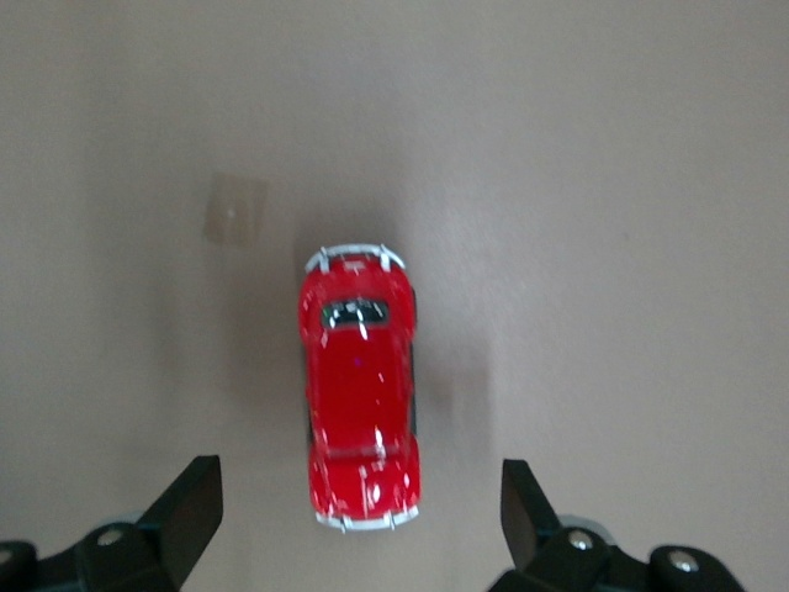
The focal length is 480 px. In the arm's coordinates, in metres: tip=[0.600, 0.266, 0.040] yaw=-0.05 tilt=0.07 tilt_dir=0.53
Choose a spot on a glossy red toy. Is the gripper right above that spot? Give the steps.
Glossy red toy: pixel (359, 402)
Spot straight below the gripper: (366, 457)
Offset right in the image: about -0.002 m
Offset up in the image: about 0.021 m
Image right, in the arm's axes = (cos(yaw), sin(yaw)) = (cos(-0.05), sin(-0.05)) = (0.999, -0.050)
Image up, in the arm's axes = (-sin(yaw), cos(yaw)) = (0.050, 0.999)
Move = offset right * image right + offset up * image up = -0.002 * (0.999, -0.050) + 0.021 * (0.050, 0.999) = (-0.001, 0.021) m
Goal = tip + move = (0.600, 0.266) + (-0.001, 0.021) = (0.599, 0.287) m
Distance to move = sqrt((-0.001)^2 + 0.021^2) = 0.021 m
Lined up (within 0.02 m)? 0.021 >= 0.02, so no
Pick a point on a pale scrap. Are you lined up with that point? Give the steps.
Pale scrap: pixel (233, 206)
Spot straight below the gripper: (366, 457)
Offset right in the image: about -0.053 m
Offset up in the image: about 0.094 m
Image right, in the arm's axes = (cos(yaw), sin(yaw)) = (cos(-0.05), sin(-0.05)) = (0.999, -0.050)
Image up, in the arm's axes = (-sin(yaw), cos(yaw)) = (0.050, 0.999)
Move = offset right * image right + offset up * image up = -0.053 * (0.999, -0.050) + 0.094 * (0.050, 0.999) = (-0.048, 0.097) m
Goal = tip + move = (0.600, 0.266) + (-0.048, 0.097) = (0.552, 0.363) m
Distance to move = sqrt((-0.048)^2 + 0.097^2) = 0.108 m
Lined up (within 0.02 m)? 0.108 >= 0.02, so no
